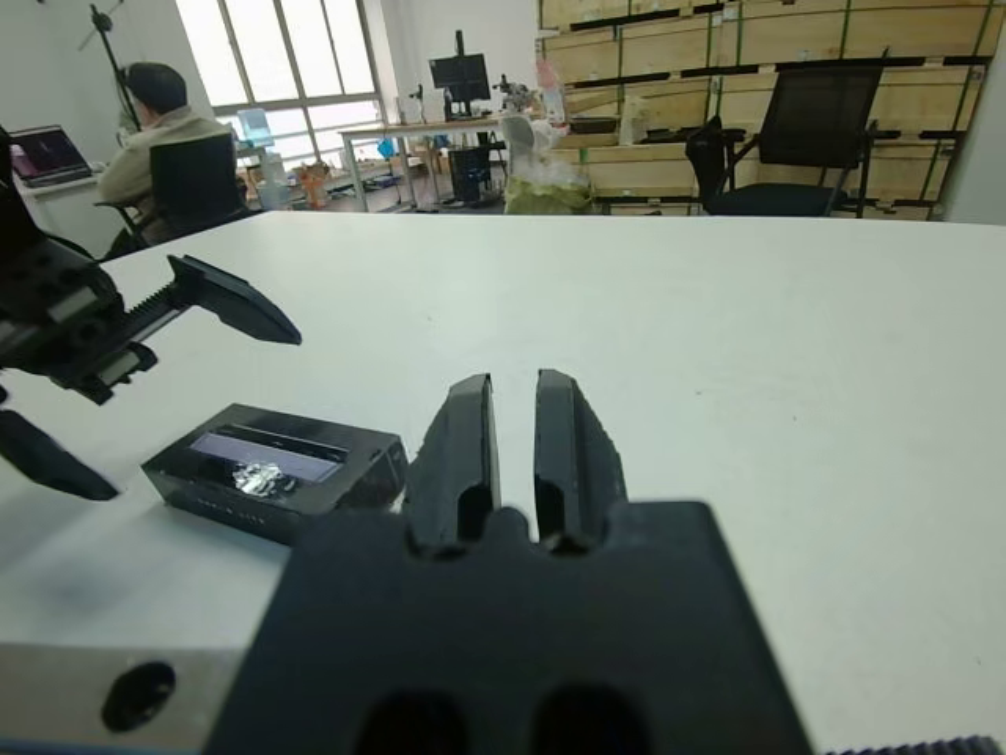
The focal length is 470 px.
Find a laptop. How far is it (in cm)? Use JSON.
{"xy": [47, 158], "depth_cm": 190.2}
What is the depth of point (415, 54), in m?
3.880
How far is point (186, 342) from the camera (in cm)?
40.3
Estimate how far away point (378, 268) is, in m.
0.556
